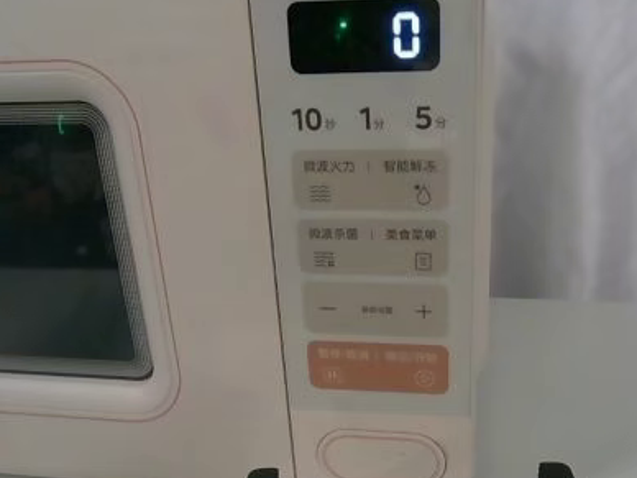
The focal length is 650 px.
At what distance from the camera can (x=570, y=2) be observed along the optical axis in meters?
0.542

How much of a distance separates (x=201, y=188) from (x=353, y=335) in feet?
0.278

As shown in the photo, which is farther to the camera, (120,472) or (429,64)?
(120,472)

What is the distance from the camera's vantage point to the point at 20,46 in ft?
0.843

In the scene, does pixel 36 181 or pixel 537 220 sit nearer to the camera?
pixel 36 181

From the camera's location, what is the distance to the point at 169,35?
24.2 cm

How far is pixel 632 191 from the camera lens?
563 mm

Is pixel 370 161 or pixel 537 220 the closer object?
pixel 370 161

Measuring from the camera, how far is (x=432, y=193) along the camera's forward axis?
0.782 feet

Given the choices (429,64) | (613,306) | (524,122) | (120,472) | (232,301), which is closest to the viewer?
(429,64)

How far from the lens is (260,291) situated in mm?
269

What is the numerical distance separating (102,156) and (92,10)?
55mm

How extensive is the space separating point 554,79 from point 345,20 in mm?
395

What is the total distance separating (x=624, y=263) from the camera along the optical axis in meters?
0.583

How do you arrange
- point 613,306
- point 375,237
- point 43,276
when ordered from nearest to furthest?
1. point 375,237
2. point 43,276
3. point 613,306

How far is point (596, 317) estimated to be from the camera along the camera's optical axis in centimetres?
48.1

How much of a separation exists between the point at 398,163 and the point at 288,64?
5.3 cm

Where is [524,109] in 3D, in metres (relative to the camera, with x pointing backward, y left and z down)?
(-0.576, -0.187, -0.117)

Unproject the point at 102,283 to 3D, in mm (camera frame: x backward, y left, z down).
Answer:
(-293, 94, 20)

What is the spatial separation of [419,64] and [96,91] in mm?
123

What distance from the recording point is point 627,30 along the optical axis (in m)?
0.532

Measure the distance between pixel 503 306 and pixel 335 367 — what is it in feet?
0.909

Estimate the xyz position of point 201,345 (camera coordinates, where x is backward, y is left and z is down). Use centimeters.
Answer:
(-28.5, 5.0, 4.7)
